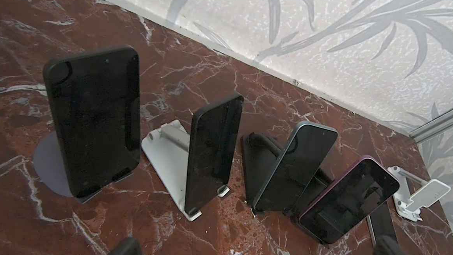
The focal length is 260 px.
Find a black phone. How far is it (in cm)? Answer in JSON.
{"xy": [91, 80], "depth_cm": 21.3}
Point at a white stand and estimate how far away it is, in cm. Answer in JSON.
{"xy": [408, 204], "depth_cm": 58.4}
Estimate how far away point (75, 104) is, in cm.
21.3
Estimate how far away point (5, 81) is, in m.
0.310
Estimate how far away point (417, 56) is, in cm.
63.1
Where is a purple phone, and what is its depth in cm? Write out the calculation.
Location: (358, 192)
Endpoints: (311, 232), (385, 170)
Apparent span = sqrt((385 - 311)^2 + (232 - 170)^2) = 97 px
True span: about 14.6 cm
Depth = focal length * true span / apparent span = 260 * 14.6 / 97 = 39.1 cm
